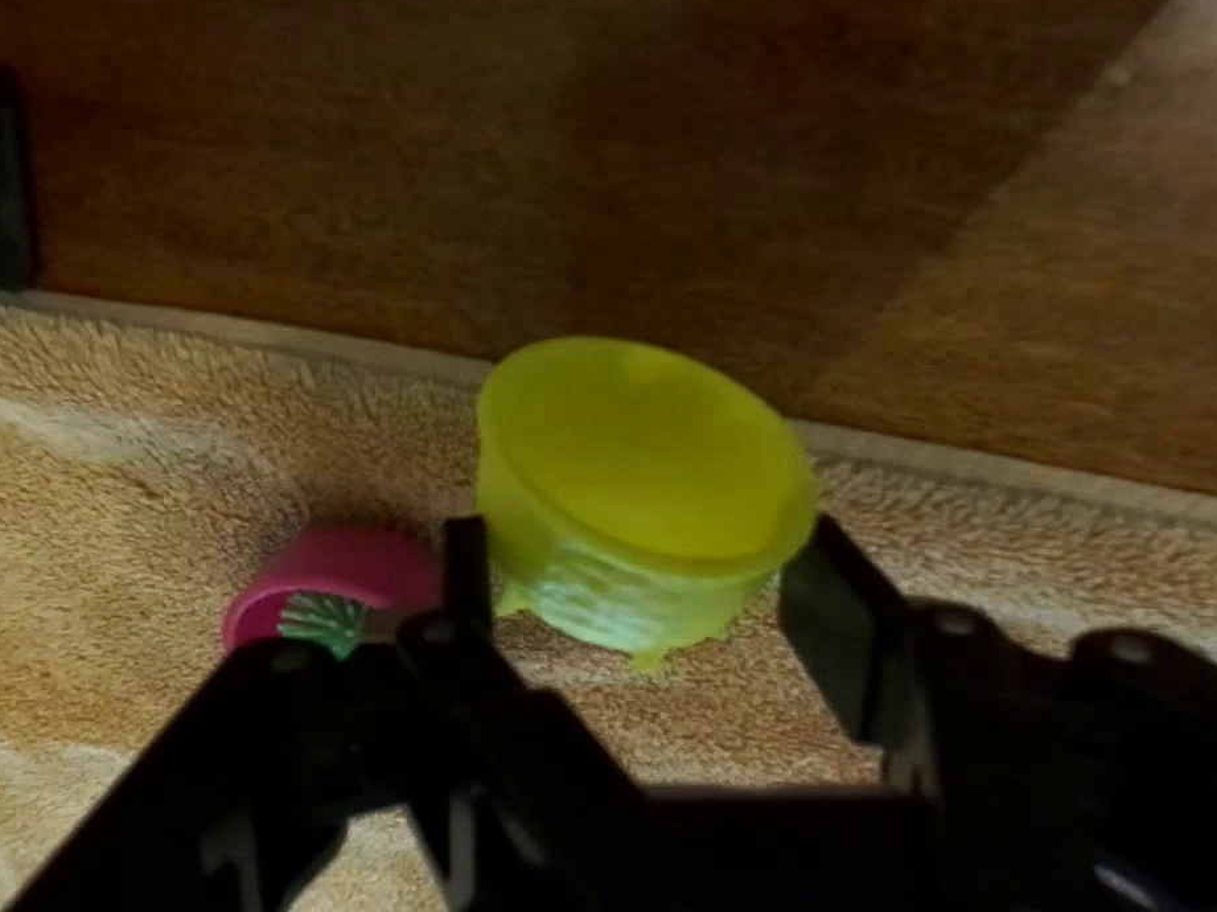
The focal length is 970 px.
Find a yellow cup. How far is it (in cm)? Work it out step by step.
Position in the image: (645, 468)
Endpoints: (479, 444), (791, 560)
Span in pixels = √((791 − 479)² + (560 − 444)²) = 333 px
Physical span ≈ 5.0 cm
Depth = focal length × physical span / span in pixels = 970 × 5.0 / 333 = 14.6 cm
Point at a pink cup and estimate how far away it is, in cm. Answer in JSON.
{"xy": [354, 561], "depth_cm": 23.8}
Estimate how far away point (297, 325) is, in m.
0.226
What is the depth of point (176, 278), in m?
0.227
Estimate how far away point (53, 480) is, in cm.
28.0
